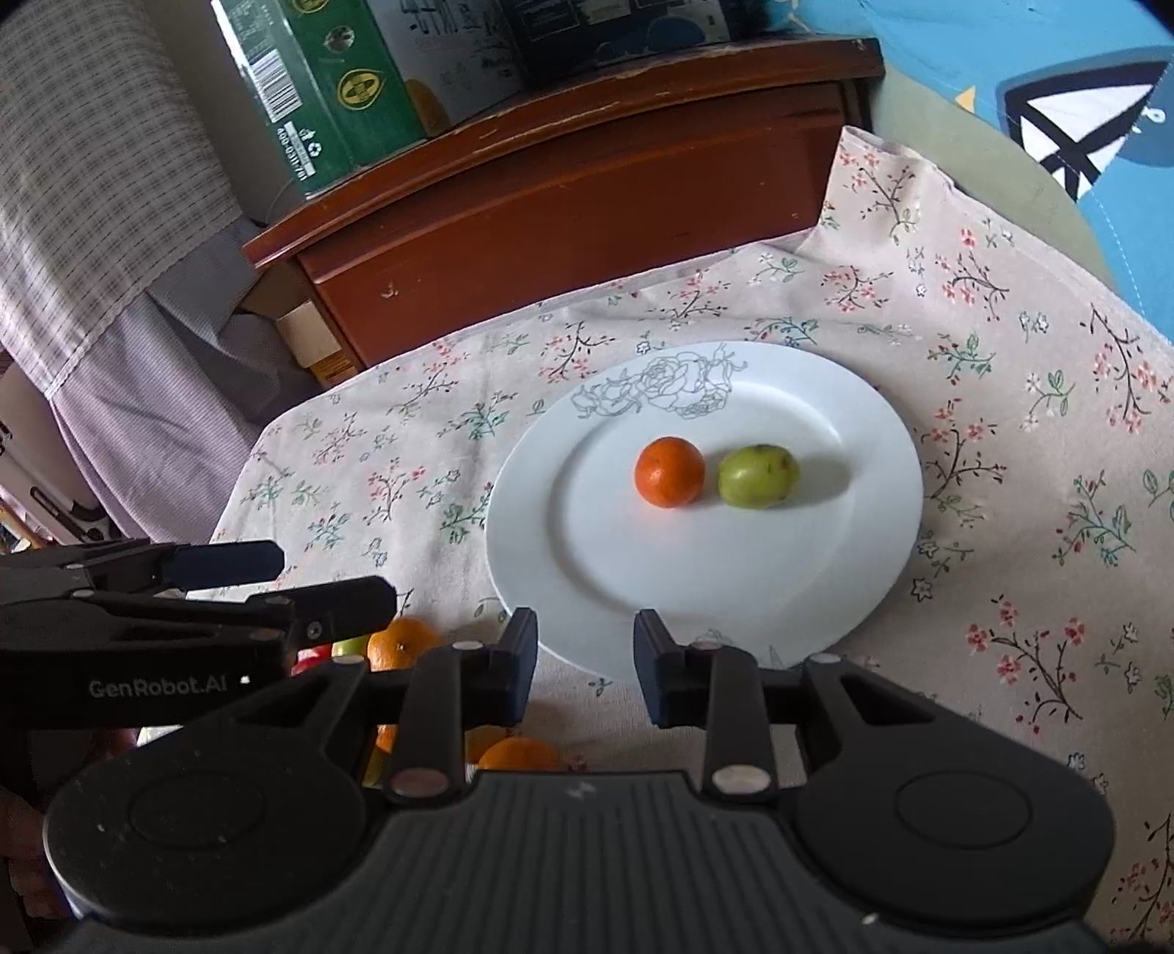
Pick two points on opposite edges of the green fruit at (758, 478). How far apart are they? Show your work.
Actual span ≈ 2.6 cm
Edge pixels: (758, 445), (758, 508)
Span in the image = 508 - 445 = 63 px
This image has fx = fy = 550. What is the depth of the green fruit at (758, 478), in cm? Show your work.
Distance = focal length × actual span / span in the image = 550 × 2.6 / 63 = 22.7 cm
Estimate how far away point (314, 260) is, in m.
0.371
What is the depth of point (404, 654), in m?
0.218
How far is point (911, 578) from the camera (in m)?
0.186
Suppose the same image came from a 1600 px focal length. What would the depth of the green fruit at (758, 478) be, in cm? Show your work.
Distance = focal length × actual span / span in the image = 1600 × 2.6 / 63 = 66.0 cm
